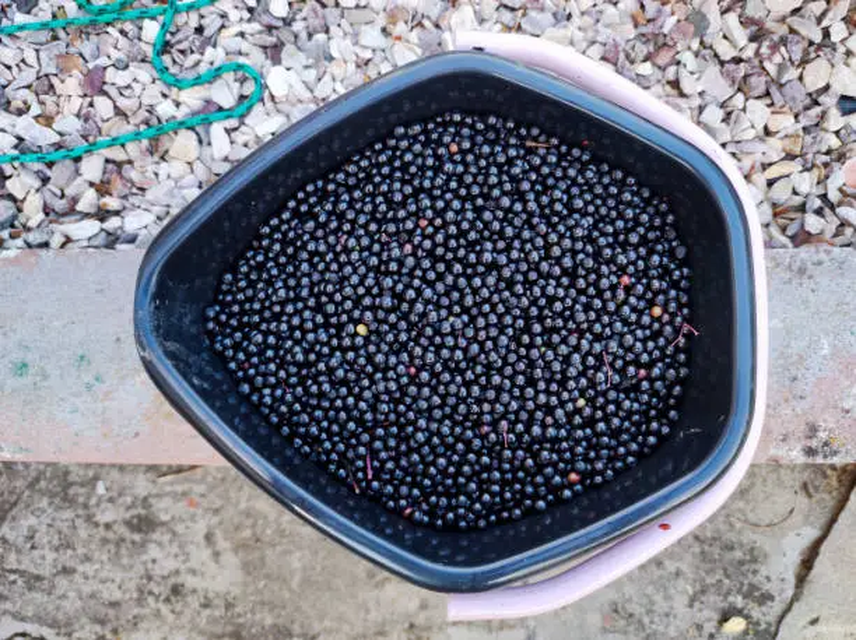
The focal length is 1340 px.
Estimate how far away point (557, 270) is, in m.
0.707
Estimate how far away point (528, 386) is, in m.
0.713
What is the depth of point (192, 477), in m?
0.895
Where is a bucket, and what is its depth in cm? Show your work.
Position in the image: (565, 526)
Edge pixels: (140, 268), (761, 375)
Apparent size = √((761 - 140)² + (375 - 268)²) = 630 px
Actual size ≈ 32.7 cm
Depth = focal length · actual size / apparent size = 1340 · 32.7 / 630 = 69.6 cm
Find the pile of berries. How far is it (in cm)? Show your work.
Position in the image: (462, 322)
Edge pixels: (206, 326), (688, 313)
Apparent size = √((688 - 206)² + (326 - 313)²) = 482 px
Actual size ≈ 25.9 cm
Depth = focal length · actual size / apparent size = 1340 · 25.9 / 482 = 72.0 cm
